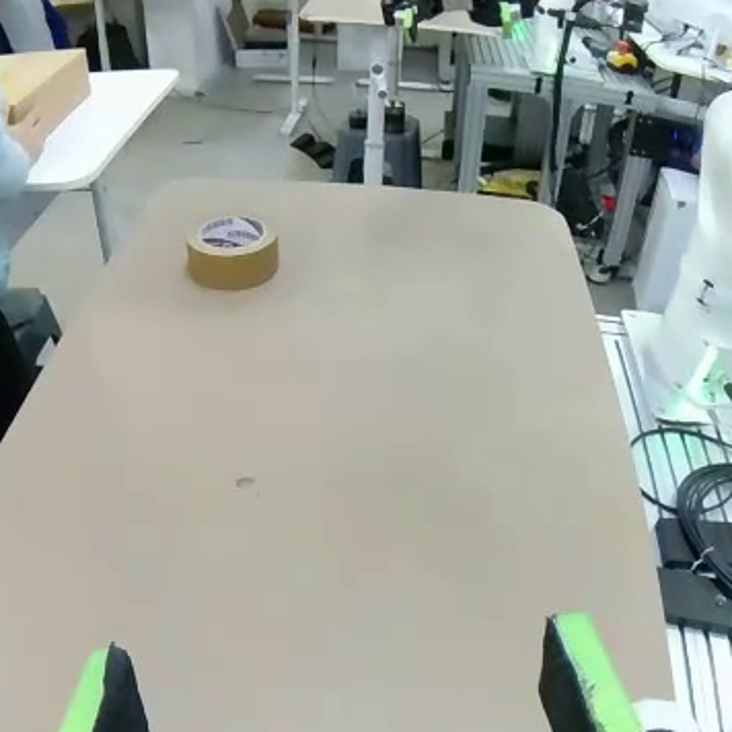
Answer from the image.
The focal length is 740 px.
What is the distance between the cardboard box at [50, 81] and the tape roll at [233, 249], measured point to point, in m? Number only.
0.692
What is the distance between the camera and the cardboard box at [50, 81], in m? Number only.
1.181
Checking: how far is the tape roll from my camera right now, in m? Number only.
0.819
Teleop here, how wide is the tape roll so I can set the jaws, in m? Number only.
0.105
